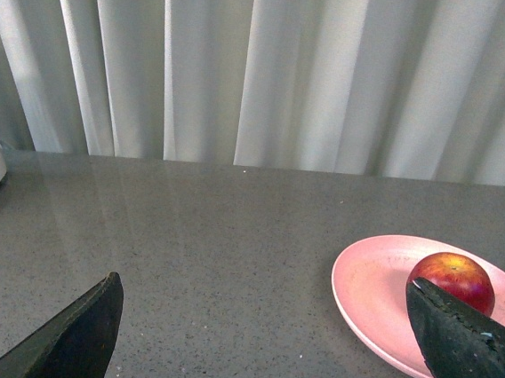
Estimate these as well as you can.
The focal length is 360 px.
1. Relative to where the hand is now, is the apple at (x=452, y=271) left or right?
I'm going with right.
2. Along the gripper's pointing direction, how far is the fingertip plane from the plate at (x=370, y=271)? [cm] No need to be exact.
Looks like 28 cm.
3. Where does the plate at (x=370, y=271) sit, left or right, with respect to the gripper?
I'm going with right.
4. How far to go forward till I'm level with the apple at (x=452, y=271)? [cm] No need to be exact.
About 20 cm, forward only.
